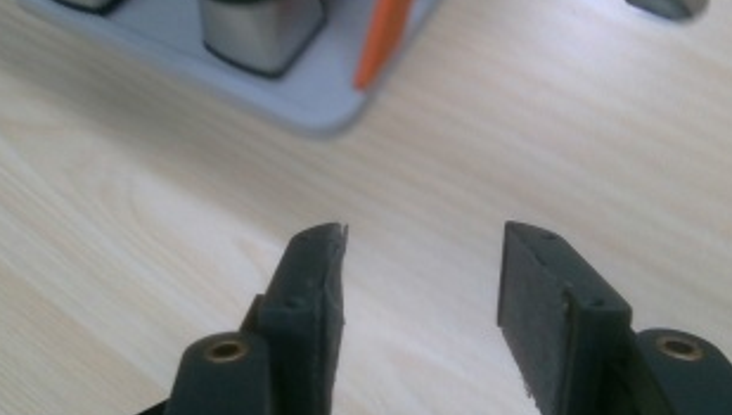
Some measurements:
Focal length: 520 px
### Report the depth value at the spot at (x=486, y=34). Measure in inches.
Roughly 11.3 in

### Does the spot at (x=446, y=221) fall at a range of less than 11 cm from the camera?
No

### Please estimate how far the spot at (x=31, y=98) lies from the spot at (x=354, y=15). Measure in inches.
Roughly 7.2 in

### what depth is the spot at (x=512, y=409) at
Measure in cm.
Roughly 20.2 cm

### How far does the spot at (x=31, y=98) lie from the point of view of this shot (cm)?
Roughly 28.7 cm

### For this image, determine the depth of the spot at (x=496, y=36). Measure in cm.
Roughly 28.7 cm

